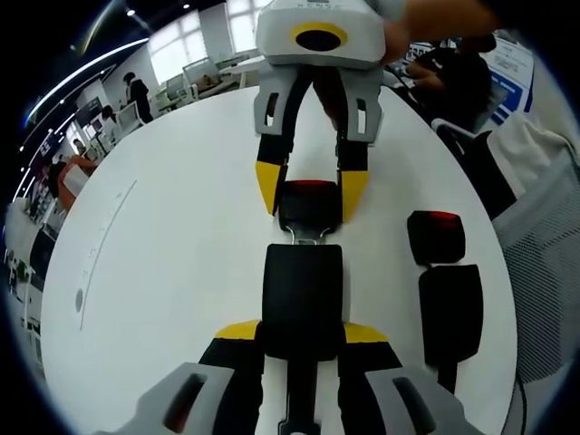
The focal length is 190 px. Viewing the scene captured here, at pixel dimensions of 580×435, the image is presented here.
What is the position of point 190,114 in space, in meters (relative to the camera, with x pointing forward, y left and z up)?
(0.407, 0.304, 0.326)

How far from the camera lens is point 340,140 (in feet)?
0.439

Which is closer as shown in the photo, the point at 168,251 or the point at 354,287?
the point at 354,287

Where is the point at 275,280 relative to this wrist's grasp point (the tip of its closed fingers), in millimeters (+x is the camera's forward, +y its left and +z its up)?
(0, 17, 27)

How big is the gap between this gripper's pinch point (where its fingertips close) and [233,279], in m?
0.068

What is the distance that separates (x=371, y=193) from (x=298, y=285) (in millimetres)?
126

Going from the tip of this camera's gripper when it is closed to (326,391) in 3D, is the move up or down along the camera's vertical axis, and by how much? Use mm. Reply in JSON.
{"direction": "down", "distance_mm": 52}

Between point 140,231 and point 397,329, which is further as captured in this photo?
point 140,231

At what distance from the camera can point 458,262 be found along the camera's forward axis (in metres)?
0.135

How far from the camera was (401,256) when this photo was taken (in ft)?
0.480

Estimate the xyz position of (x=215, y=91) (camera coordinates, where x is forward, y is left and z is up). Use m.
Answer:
(1.997, 1.174, 1.962)

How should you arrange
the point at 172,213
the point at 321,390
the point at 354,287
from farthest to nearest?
the point at 172,213, the point at 354,287, the point at 321,390

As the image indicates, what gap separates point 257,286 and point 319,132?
22.7 cm

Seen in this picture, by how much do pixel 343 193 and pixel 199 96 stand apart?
2.991 m

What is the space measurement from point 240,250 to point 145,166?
0.314 metres

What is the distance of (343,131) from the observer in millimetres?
133

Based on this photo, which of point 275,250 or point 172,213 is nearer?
point 275,250

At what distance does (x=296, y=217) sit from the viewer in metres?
0.152

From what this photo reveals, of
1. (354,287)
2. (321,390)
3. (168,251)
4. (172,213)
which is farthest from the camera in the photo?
(172,213)

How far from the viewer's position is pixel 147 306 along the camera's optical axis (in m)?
0.134

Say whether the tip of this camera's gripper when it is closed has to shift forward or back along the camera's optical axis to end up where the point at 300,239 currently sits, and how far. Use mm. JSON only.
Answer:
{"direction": "forward", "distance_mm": 38}

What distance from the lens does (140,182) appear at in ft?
0.808

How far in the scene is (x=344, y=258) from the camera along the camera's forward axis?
0.493 feet

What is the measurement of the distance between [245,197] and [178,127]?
0.372m

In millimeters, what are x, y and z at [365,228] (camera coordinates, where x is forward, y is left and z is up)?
(164, -60, 1)

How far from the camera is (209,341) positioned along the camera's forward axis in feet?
0.394
